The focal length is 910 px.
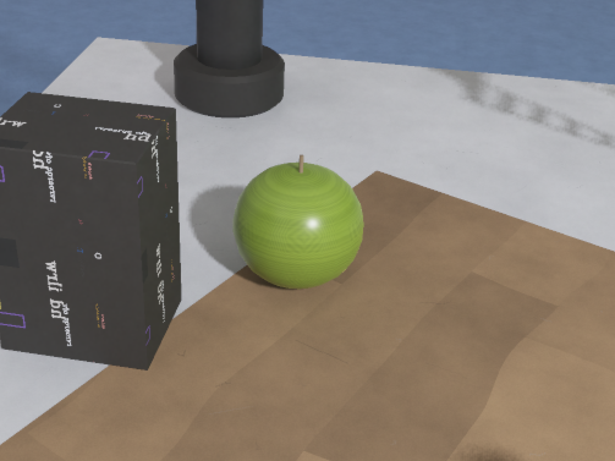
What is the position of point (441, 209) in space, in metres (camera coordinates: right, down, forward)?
(0.090, -0.014, 0.615)

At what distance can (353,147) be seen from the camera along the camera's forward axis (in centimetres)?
69.0

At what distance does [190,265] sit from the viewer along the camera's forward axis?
21.43 inches

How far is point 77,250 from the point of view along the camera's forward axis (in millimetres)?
429

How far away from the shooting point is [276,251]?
491 mm

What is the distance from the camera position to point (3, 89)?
2.509 m

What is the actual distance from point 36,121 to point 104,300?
0.300 feet

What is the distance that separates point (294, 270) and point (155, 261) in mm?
82

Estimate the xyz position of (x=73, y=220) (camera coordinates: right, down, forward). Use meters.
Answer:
(-0.108, -0.005, 0.420)

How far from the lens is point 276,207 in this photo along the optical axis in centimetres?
49.0

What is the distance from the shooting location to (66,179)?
1.343ft

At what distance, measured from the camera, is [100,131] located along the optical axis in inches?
16.71

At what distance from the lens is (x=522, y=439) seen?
17.07 inches

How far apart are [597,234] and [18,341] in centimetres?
36.5

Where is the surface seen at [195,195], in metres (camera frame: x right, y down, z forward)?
(-0.076, -0.024, 0.617)

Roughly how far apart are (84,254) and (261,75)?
0.322 m
